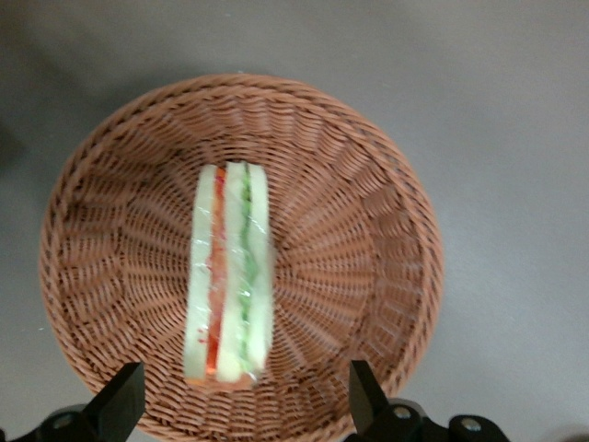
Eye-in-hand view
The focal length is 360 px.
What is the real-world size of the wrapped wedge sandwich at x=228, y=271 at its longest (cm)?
About 15.5 cm.
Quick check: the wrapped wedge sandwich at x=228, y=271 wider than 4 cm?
Yep.
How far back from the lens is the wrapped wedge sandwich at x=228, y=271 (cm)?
About 23.2 cm.
